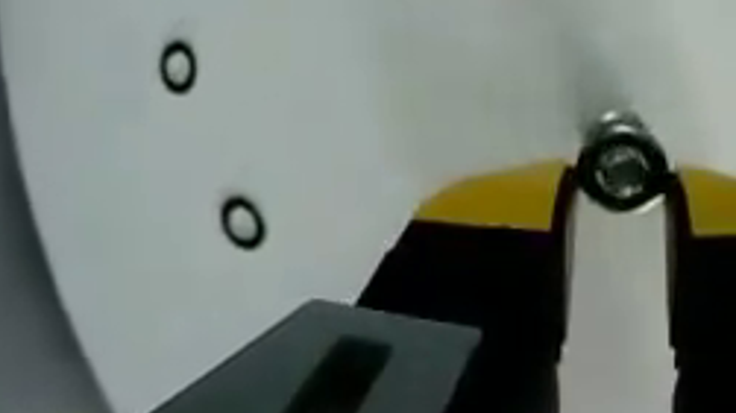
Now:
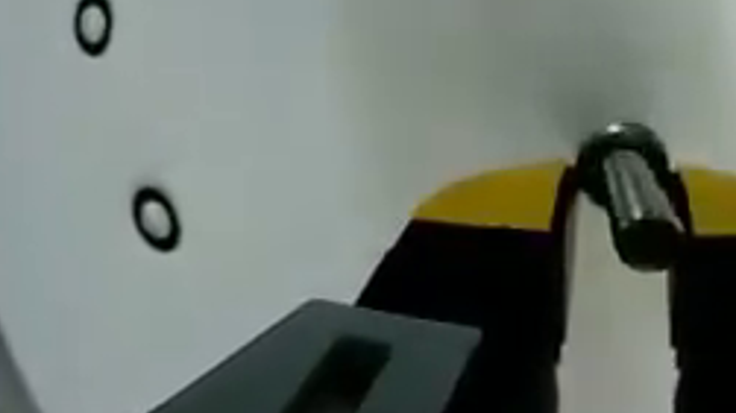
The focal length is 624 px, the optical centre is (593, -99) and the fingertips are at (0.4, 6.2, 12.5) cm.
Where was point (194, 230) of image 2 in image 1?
[277, 229]
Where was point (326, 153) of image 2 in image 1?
[385, 158]
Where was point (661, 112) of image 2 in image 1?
[653, 116]
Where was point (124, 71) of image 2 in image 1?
[209, 104]
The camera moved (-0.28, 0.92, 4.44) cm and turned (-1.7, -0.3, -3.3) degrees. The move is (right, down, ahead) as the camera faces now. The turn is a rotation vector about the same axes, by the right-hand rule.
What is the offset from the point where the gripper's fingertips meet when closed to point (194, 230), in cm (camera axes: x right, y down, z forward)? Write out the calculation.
Same point in image 1: (277, 229)
Lens distortion: too large to triangulate
Depth by eye ≈ 12.5 cm
Right of the camera ≈ -10.8 cm
Down from the camera ≈ 8.9 cm
Offset = (right, down, depth) - fingertips = (-10.8, 8.9, 12.5) - (0.4, 6.2, 12.5) = (-11.2, 2.7, 0.0) cm
Would the fingertips close on that exact spot? no
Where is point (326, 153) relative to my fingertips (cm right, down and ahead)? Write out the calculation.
Same point in image 1: (385, 158)
Lens distortion: too large to triangulate
Depth by eye ≈ 13.2 cm
Right of the camera ≈ -6.4 cm
Down from the camera ≈ 6.1 cm
Offset = (right, down, depth) - fingertips = (-6.4, 6.1, 13.2) - (0.4, 6.2, 12.5) = (-6.8, -0.1, 0.7) cm
Would the fingertips close on that exact spot? no
